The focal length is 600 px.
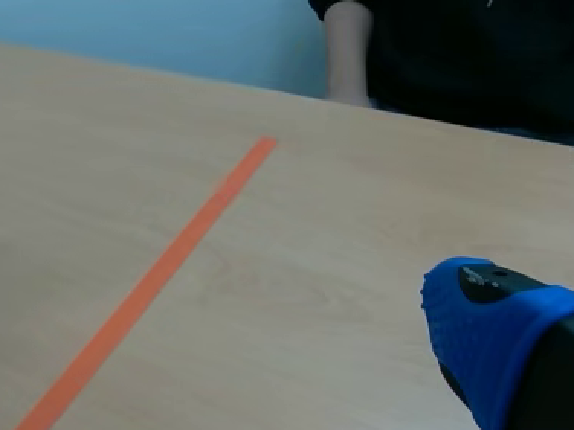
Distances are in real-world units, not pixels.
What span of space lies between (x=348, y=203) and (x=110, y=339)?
0.794 ft

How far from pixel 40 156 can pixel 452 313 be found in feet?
1.865

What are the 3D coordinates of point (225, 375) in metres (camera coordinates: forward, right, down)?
(0.396, -0.042, 0.109)

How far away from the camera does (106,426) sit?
1.191ft

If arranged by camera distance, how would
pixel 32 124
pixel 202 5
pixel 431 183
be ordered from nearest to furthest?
pixel 431 183 → pixel 32 124 → pixel 202 5

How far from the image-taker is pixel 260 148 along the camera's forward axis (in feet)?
1.994

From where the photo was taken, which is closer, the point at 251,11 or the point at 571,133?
the point at 571,133

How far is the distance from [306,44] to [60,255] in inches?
29.31

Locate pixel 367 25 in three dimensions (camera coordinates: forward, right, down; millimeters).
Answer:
(854, 108, -260)

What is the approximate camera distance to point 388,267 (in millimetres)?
481

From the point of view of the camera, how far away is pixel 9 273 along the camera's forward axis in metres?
0.466

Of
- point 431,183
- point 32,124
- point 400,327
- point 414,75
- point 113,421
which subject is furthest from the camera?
point 414,75

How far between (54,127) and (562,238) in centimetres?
51.0

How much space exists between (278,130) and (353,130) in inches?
3.05

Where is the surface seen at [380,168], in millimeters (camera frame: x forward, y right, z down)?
(584, 88, -43)

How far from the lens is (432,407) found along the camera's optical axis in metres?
0.383

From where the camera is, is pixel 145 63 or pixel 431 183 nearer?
pixel 431 183

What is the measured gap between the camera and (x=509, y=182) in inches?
22.44

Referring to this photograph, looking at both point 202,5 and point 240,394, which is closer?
point 240,394

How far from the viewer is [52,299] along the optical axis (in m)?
0.446

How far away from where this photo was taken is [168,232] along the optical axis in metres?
0.509

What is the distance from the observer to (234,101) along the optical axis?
2.236 ft

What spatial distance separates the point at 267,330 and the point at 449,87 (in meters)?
0.489
